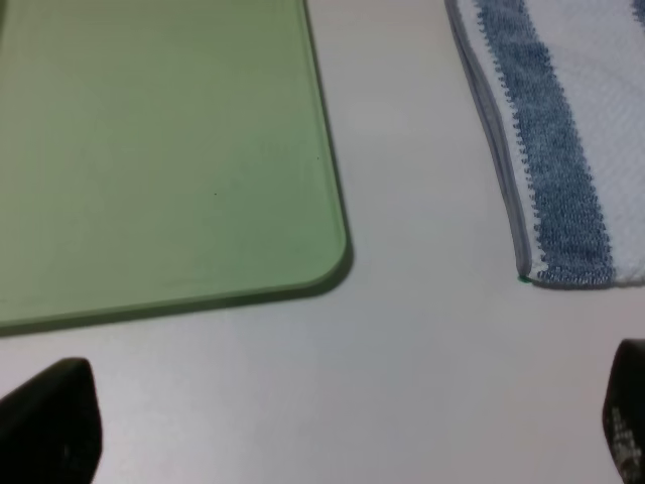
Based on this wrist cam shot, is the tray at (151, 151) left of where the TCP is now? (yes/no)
yes
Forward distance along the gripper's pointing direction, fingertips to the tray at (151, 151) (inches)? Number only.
13.3
